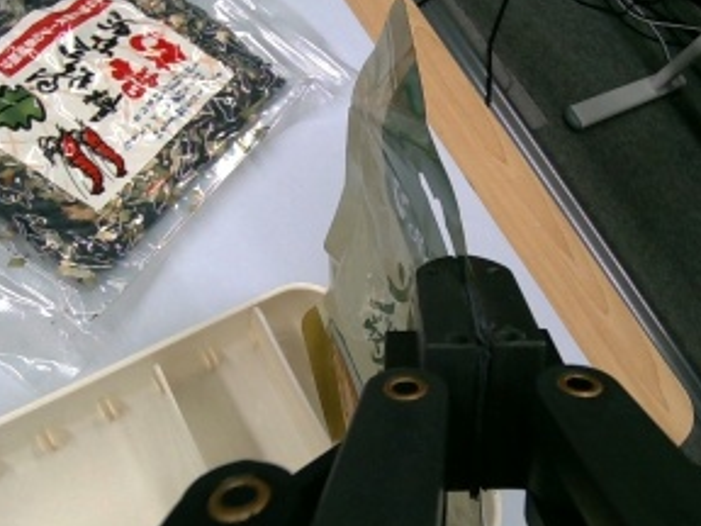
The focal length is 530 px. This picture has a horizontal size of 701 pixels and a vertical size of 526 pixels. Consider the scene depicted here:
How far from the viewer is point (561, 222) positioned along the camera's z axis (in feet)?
1.328

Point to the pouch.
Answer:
(385,252)

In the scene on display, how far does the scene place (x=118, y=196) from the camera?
0.296 metres

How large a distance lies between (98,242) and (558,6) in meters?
1.632

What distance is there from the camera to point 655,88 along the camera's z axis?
1.441 metres

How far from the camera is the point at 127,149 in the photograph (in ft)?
1.001

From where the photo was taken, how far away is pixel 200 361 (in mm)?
276

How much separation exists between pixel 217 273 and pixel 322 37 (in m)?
0.189

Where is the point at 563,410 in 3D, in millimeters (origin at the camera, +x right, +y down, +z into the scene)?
(27, 19, 65)

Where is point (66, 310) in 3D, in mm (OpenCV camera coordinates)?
(-137, 23, 274)

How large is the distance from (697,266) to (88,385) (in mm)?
1484

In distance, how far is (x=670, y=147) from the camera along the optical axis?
56.18 inches

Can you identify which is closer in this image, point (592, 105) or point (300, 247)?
point (300, 247)

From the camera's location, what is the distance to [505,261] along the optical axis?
359 mm

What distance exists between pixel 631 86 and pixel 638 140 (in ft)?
0.524

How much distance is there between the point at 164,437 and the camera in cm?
26.9

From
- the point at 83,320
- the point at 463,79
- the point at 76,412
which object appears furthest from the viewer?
the point at 463,79

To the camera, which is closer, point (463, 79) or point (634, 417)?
point (634, 417)
